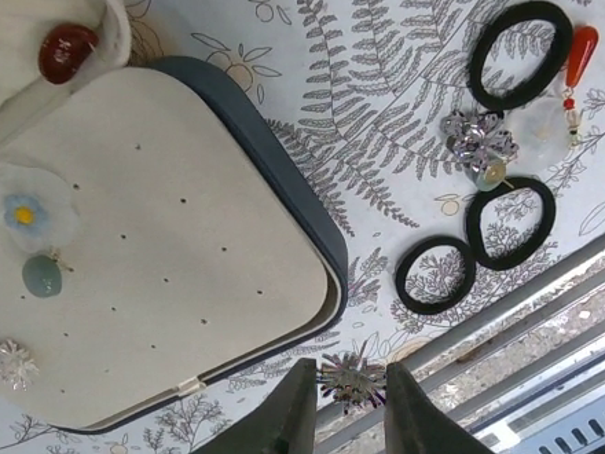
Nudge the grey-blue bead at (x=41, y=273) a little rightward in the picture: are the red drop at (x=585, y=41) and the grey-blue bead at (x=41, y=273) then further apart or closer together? closer together
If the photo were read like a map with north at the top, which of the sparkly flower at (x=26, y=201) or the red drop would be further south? the sparkly flower
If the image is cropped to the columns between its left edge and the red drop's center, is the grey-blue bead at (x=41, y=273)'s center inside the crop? yes
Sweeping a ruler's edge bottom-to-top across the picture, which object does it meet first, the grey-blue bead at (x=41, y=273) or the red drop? the grey-blue bead
